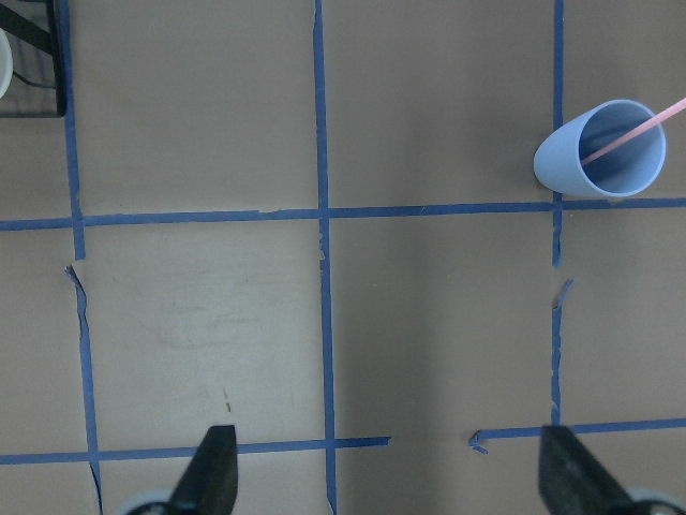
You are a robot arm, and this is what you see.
Prompt: how far left-right is the cup at <620, 174> relative to the hand
(in m)
Response: right by 0.235 m

Prompt: From the end effector's own viewpoint, up or down to point at the cup at <620, 174>?
Response: up

Prompt: The cup at <620, 174>: how far in front of the fingers, along the direction the hand points (m)?
Response: 0.308 m

